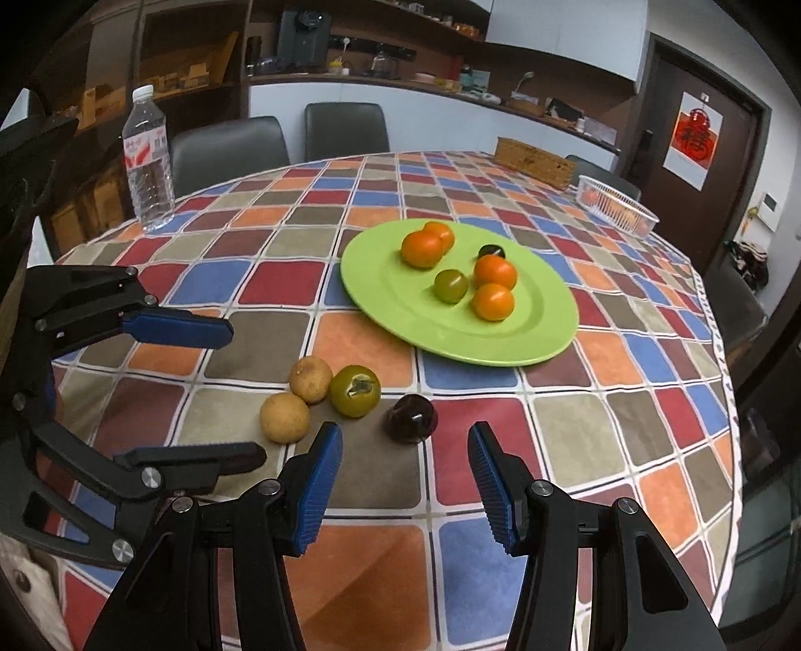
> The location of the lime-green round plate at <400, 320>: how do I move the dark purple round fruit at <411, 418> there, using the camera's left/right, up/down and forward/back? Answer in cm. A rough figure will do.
1 centimetre left, 5 centimetres up, 6 centimetres forward
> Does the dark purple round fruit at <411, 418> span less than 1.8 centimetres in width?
no
